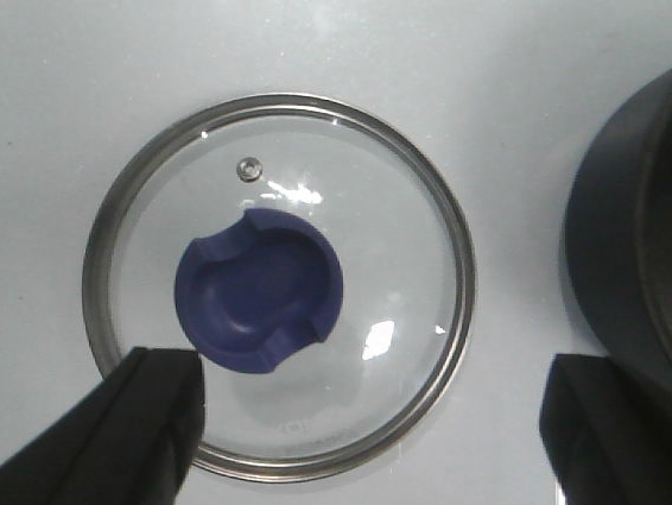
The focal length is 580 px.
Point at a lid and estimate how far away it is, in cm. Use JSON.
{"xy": [280, 237], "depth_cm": 21.8}
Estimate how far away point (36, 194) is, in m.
0.27
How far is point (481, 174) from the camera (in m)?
0.27
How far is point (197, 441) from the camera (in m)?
0.10
